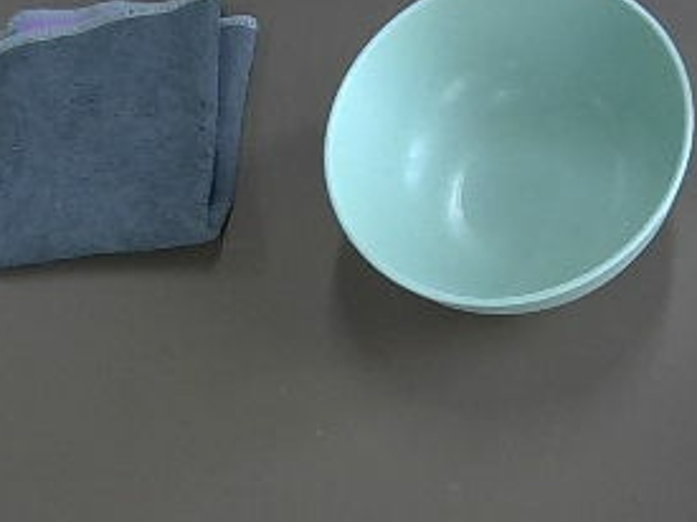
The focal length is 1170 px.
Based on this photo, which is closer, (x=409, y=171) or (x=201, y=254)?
(x=409, y=171)

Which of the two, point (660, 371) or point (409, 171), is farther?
point (409, 171)

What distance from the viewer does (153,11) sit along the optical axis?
0.555 m

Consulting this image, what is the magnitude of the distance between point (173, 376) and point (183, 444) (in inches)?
1.21

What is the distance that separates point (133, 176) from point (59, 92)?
6.6cm

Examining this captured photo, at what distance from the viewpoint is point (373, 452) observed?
45.1cm

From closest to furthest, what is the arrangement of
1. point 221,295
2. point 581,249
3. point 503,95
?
1. point 581,249
2. point 503,95
3. point 221,295

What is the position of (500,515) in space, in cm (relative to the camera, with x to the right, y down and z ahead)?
(5.6, 9.4, 42.6)

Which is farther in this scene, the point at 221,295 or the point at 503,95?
the point at 221,295

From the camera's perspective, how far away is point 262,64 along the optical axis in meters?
0.536

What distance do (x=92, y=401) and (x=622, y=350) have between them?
0.732 feet

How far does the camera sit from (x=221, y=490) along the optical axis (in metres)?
0.467

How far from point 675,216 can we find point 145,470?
0.235 metres

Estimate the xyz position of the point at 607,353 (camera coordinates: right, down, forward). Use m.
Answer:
(0.097, 0.035, 0.435)

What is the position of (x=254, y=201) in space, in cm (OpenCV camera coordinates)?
(-4.0, -2.5, 51.1)

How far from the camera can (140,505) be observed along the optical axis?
0.476m

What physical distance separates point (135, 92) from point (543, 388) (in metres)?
0.235

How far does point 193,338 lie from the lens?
496 mm

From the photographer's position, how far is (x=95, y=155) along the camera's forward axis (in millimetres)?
536

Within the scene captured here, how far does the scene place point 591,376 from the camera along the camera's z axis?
434 mm

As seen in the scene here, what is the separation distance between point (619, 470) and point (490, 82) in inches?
6.29

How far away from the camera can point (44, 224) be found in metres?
0.528

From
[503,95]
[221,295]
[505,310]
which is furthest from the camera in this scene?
[221,295]
